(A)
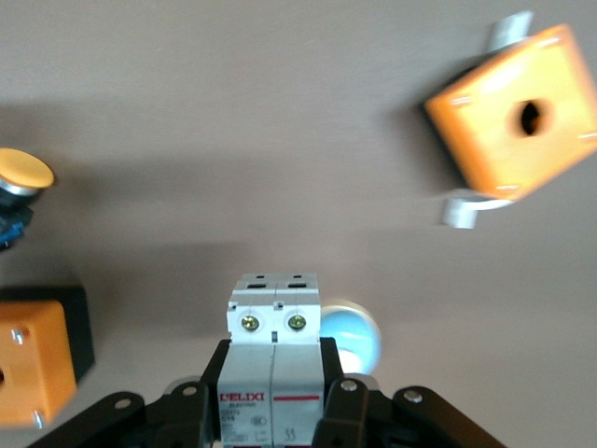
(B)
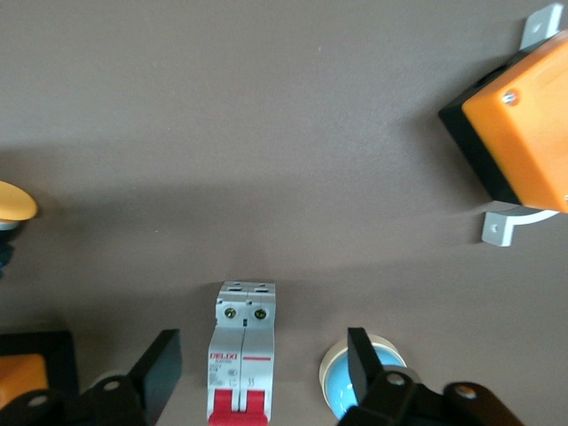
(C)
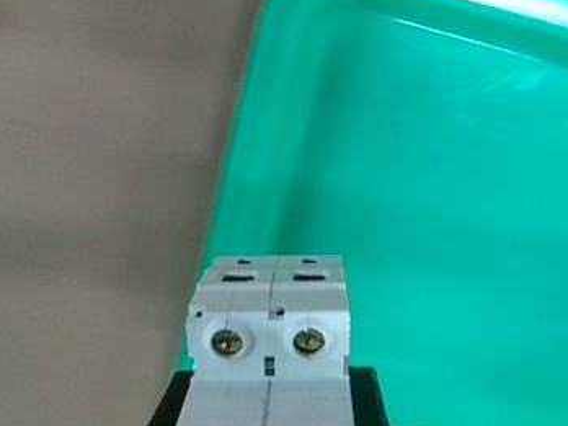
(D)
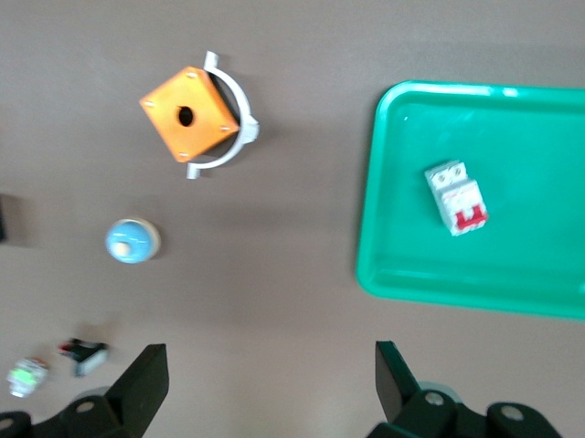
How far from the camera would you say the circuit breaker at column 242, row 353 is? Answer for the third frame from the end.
7.2 in
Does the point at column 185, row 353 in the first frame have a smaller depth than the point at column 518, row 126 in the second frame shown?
No
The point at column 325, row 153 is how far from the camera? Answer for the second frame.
9.1 in
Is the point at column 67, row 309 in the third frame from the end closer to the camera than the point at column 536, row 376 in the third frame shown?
Yes
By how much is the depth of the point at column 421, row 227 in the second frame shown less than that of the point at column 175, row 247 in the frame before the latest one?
1.6 in
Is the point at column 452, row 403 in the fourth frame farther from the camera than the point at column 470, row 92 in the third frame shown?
No
